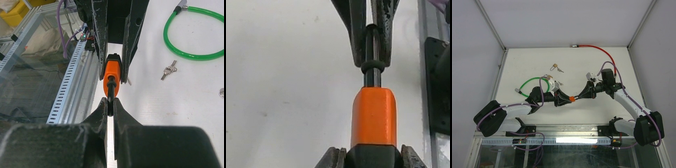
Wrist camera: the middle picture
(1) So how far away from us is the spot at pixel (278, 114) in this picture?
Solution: approx. 0.353 meters
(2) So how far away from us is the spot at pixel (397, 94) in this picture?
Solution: approx. 0.420 meters
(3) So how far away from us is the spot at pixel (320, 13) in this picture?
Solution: approx. 0.506 meters
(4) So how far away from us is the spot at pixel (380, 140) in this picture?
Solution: approx. 0.121 meters
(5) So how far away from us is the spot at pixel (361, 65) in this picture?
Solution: approx. 0.153 meters
